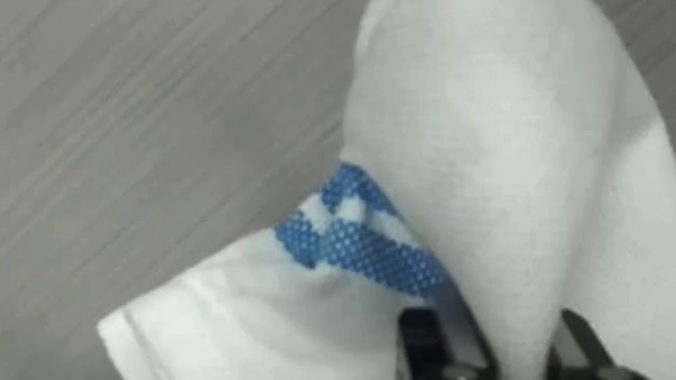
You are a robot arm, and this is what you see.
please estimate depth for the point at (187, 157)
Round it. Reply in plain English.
I'd say 0.22 metres.
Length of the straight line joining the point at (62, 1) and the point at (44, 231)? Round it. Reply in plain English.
~0.06 metres
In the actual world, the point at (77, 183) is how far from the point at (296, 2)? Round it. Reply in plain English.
Around 0.08 metres, point to point.
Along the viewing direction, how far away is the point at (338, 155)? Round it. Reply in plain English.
About 0.22 metres.
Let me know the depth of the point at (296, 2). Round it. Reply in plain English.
The camera is 0.22 metres from the point at (296, 2).
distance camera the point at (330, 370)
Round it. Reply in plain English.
Looks like 0.20 metres.
